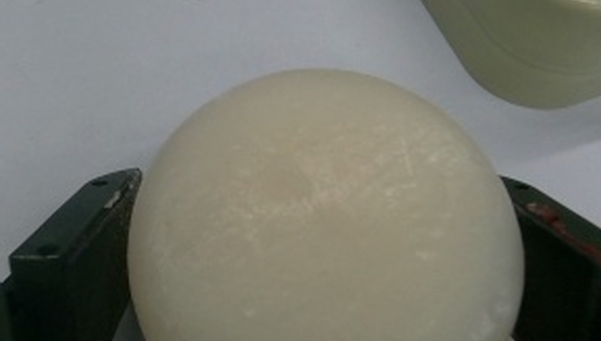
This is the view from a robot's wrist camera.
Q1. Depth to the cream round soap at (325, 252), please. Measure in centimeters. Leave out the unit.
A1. 6.5

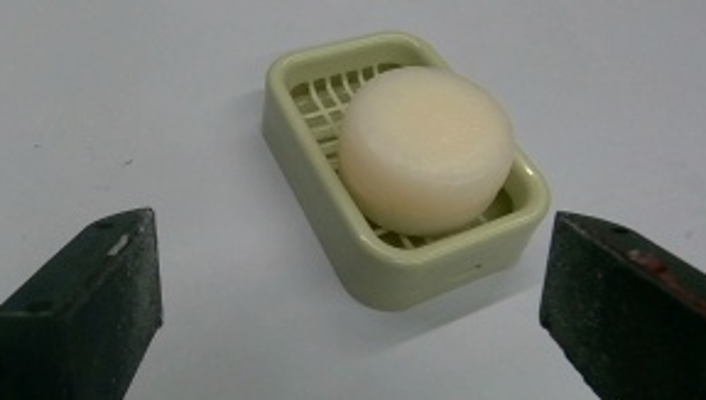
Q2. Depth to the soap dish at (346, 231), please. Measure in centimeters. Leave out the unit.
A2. 19.6

